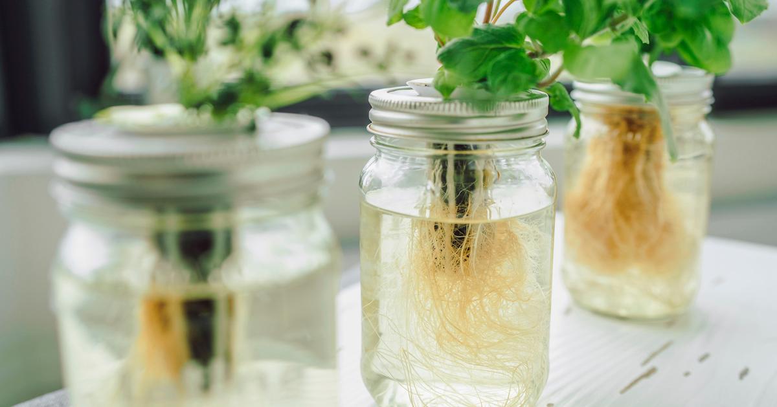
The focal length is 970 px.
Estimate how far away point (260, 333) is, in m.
0.300
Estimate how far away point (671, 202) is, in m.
0.434
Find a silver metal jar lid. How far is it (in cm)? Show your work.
Pixel: (188, 162)
Endpoints: (55, 167), (321, 158)
Size in pixels = sqrt((321 - 55)**2 + (167 - 158)**2) = 266 px
Actual size ~ 7.7 cm
Depth = focal length * actual size / size in pixels = 970 * 7.7 / 266 = 28.1 cm
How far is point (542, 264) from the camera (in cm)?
34.5
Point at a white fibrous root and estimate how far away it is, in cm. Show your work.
Pixel: (626, 200)
Endpoints: (618, 107), (632, 267)
Size in pixels = sqrt((632 - 618)**2 + (267 - 107)**2) = 161 px
Actual size ~ 7.2 cm
Depth = focal length * actual size / size in pixels = 970 * 7.2 / 161 = 43.4 cm
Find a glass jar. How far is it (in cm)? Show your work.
Pixel: (637, 197)
Endpoints: (623, 316), (656, 69)
Size in pixels = sqrt((656 - 623)**2 + (316 - 69)**2) = 249 px
Actual size ~ 11.2 cm
Depth = focal length * actual size / size in pixels = 970 * 11.2 / 249 = 43.6 cm
